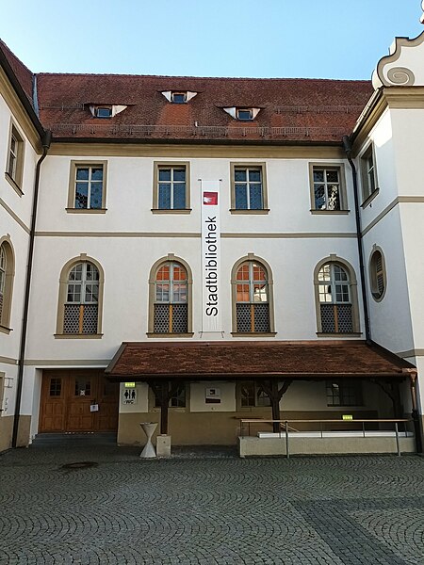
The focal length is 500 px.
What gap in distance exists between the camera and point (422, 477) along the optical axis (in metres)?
9.27

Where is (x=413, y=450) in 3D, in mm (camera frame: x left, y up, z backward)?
(-4848, -4054, -11992)

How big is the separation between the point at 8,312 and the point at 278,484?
339 inches

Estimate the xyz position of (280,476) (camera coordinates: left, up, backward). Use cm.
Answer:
(-130, -370, -945)

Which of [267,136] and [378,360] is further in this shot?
[267,136]

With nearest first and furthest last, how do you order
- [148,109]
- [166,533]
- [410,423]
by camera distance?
[166,533], [410,423], [148,109]

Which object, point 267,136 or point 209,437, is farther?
point 267,136

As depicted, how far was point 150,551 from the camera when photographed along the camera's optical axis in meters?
5.45

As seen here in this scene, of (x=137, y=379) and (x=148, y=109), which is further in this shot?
(x=148, y=109)

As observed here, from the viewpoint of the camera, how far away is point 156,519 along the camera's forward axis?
671 cm

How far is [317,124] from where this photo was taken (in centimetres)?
1786

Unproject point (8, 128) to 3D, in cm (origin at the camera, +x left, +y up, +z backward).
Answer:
(536, 404, -1306)

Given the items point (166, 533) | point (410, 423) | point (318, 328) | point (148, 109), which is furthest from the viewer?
point (148, 109)

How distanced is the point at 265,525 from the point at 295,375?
6.41 meters

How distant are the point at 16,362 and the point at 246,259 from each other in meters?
7.38

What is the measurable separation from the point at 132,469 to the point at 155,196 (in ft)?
28.4

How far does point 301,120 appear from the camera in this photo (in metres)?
18.2

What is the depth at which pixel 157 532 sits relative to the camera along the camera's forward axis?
6148 millimetres

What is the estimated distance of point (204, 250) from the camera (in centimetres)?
1552

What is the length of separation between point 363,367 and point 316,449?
247 cm

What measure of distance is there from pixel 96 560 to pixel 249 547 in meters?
1.66

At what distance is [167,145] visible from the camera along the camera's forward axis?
52.9 feet

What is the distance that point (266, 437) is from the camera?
11.9m
